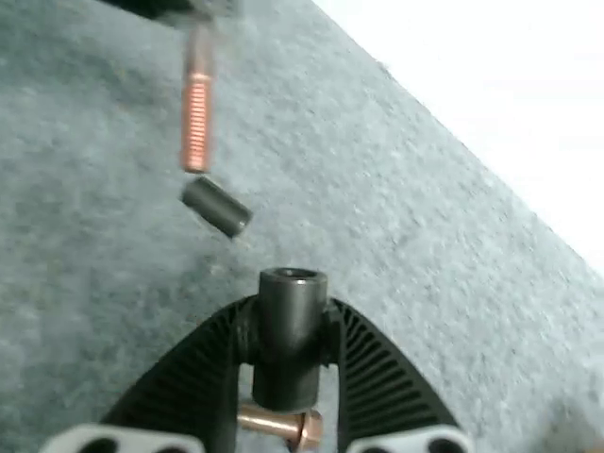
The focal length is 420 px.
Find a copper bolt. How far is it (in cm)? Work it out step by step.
Location: (198, 56)
Edge pixels: (193, 172), (200, 21)
Apparent size = sqrt((200 - 193)^2 + (172 - 21)^2) = 151 px
Real size: about 4.6 cm
Depth = focal length * real size / apparent size = 420 * 4.6 / 151 = 12.8 cm
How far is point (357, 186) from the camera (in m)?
0.30
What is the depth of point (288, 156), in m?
0.29
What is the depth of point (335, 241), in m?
0.26
